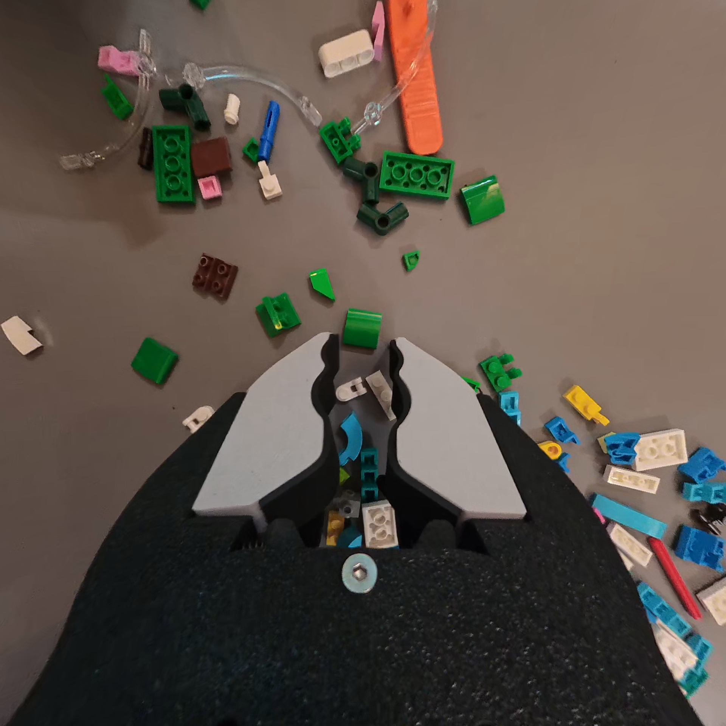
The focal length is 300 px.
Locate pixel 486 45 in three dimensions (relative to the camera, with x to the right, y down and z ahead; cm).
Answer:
(5.5, -14.1, 13.6)

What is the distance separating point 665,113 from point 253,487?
224 millimetres

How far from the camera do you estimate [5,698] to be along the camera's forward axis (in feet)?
0.530

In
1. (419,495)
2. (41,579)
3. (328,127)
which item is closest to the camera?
(419,495)

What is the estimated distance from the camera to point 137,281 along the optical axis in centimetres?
14.5

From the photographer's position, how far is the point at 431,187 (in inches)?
5.45

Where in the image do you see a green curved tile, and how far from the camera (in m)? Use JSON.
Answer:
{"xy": [361, 328], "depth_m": 0.140}

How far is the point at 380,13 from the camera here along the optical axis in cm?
12.7

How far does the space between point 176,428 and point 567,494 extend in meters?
0.161

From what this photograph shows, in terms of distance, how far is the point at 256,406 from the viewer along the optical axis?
88mm

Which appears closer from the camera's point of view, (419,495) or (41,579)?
(419,495)

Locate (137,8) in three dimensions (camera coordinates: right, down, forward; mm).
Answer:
(-100, -157, 135)

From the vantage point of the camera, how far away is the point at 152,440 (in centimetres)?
15.2

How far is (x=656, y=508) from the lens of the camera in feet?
0.500

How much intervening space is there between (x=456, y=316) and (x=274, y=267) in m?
0.090

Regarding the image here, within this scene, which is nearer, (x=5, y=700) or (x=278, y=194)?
(x=278, y=194)

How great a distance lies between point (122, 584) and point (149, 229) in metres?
0.149

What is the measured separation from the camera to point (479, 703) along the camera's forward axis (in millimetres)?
38
